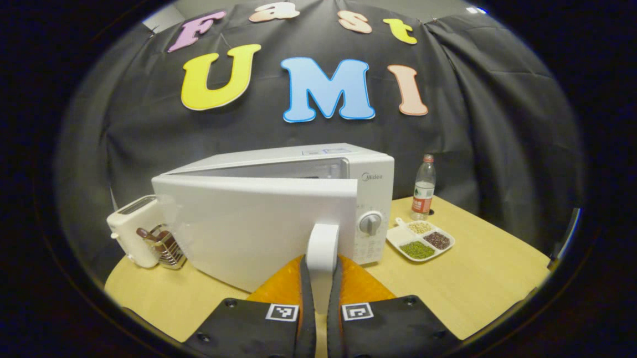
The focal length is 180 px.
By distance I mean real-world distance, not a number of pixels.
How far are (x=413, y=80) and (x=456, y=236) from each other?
792 mm

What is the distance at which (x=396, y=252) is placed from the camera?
370 mm

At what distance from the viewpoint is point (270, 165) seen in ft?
0.813

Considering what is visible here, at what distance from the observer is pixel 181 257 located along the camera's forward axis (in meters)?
0.320

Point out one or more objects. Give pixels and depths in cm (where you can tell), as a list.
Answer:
- cream toaster [132,233]
- white microwave oven [370,195]: 27.4 cm
- red label [421,205]: 47.6 cm

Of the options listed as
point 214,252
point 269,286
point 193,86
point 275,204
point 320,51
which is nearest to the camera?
point 269,286

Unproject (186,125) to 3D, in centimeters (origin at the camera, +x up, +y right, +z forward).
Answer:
(22.2, -48.6, 49.0)

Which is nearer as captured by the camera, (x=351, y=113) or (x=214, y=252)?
(x=214, y=252)

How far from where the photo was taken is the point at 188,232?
188 mm

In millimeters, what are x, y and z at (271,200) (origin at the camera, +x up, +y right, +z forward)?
(-19, -38, 136)

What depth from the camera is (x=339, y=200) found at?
0.129 metres

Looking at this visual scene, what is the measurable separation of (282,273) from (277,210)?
57 mm

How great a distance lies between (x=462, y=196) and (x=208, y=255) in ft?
3.669

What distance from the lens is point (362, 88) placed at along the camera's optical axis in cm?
61.8

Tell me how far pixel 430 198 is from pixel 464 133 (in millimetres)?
636

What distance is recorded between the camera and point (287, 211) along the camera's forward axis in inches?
5.41

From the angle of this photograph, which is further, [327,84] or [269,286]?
[327,84]

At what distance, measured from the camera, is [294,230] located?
0.143 metres
